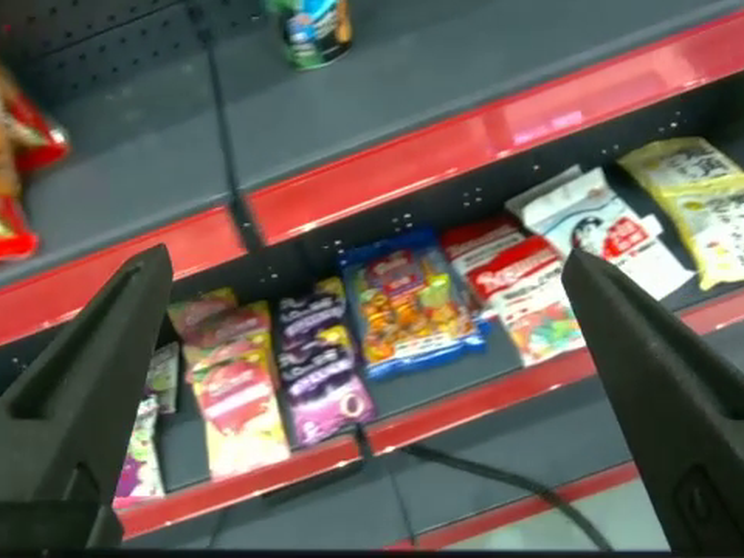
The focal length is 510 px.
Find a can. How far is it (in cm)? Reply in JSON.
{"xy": [321, 41], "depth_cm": 45.2}
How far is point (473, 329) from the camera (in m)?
0.691
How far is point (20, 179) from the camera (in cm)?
49.0
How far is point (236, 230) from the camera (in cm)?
38.0
